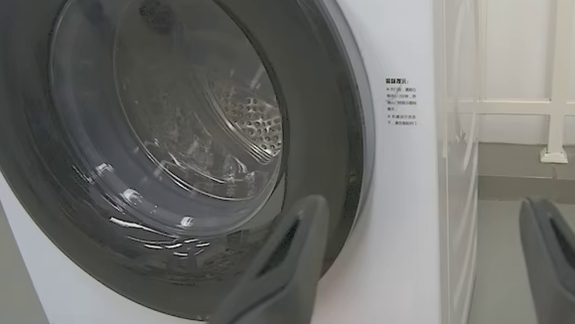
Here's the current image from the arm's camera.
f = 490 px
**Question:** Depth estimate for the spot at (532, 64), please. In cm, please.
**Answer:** 128.5 centimetres

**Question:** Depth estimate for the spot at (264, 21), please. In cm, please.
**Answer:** 45.5 centimetres

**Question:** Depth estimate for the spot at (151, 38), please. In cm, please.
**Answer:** 59.7 centimetres

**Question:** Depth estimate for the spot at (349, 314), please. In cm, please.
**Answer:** 57.6 centimetres

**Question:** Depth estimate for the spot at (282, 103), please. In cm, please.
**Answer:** 48.7 centimetres

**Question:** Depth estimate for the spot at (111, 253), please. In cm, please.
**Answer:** 66.7 centimetres

